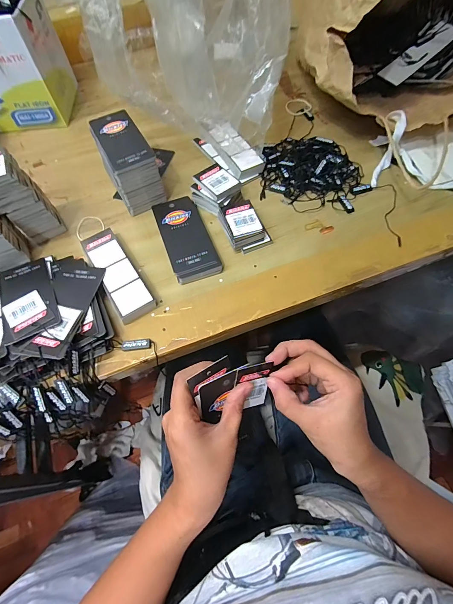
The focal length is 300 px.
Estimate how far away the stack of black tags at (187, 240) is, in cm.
35.3
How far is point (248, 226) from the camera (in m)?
0.342
